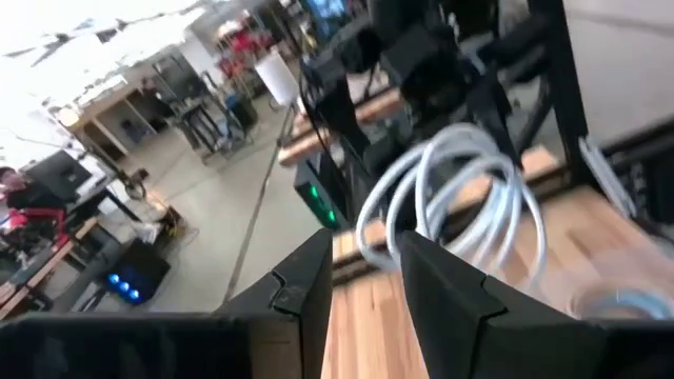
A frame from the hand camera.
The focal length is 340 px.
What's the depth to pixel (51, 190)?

3.37m

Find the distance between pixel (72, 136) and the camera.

4.01m

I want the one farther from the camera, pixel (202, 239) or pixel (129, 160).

Pixel (129, 160)

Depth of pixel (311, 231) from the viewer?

2.82m

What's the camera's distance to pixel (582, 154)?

0.64m

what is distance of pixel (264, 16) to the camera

5.03m

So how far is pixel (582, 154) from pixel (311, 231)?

2.32m

